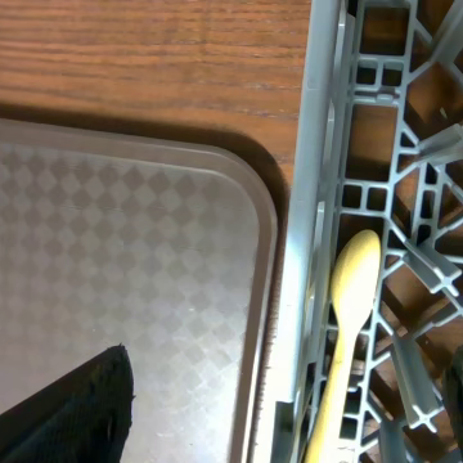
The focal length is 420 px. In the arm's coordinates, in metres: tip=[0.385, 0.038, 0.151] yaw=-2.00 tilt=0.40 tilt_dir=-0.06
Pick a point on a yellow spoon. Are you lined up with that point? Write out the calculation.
Yellow spoon: at (355, 275)
Where the gripper would land: (309, 312)
Error right in the image ≈ 0.018 m
Error up in the image ≈ 0.004 m
Image right, in the arm's axes = (cos(yaw), sin(yaw)) = (cos(-2.00), sin(-2.00)) = (-0.416, -0.909)
Image up, in the arm's axes = (-sin(yaw), cos(yaw)) = (0.909, -0.416)
Move = error right × image right + error up × image up = 0.018 × (-0.416, -0.909) + 0.004 × (0.909, -0.416) = (-0.004, -0.018) m
Goal = tip + move = (0.385, 0.038) + (-0.004, -0.018) = (0.381, 0.020) m
Length of the move = √((-0.004)² + (-0.018)²) = 0.018 m
Lined up (within 0.02 m)? 0.018 < 0.02, so yes
